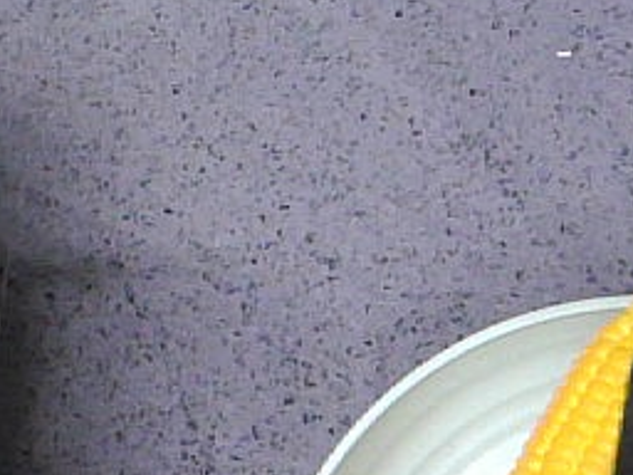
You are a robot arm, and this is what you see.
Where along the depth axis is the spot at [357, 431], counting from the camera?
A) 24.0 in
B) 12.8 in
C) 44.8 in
B)
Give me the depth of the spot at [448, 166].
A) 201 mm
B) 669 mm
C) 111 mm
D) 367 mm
D)
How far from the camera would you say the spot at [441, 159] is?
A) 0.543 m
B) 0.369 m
B)
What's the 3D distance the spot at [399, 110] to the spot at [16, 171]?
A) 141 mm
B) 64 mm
A)
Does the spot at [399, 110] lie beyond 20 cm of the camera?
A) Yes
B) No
A)
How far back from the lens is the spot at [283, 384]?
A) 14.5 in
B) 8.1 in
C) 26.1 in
A)
